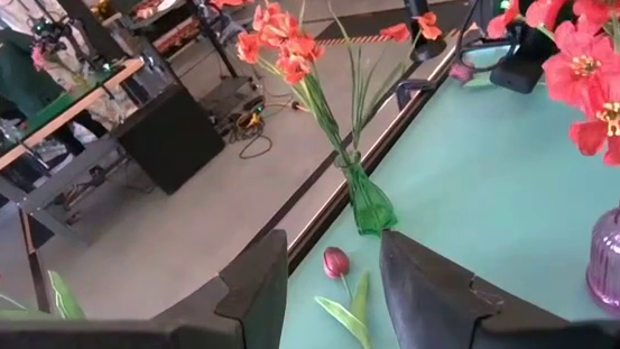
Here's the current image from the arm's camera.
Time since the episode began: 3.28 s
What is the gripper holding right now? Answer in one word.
Nothing
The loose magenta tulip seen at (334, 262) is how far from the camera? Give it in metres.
Roughly 0.49 m.
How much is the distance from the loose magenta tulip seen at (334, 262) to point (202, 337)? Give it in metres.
Roughly 0.46 m.
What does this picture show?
A robot gripper's two dark fingers are open over a green tabletop with a loose tulip lying on it, near glass vases of red flowers, with a workshop-like area in the background.
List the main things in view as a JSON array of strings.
["gripper fingers", "loose tulip", "green glass vase", "purple glass vase", "red flowers", "green tabletop", "black box", "cables", "grey floor", "workbench"]
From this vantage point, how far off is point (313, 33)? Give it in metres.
Roughly 3.84 m.
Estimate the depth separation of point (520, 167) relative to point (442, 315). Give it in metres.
Roughly 0.44 m.
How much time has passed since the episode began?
3.28 seconds have passed since the episode began.
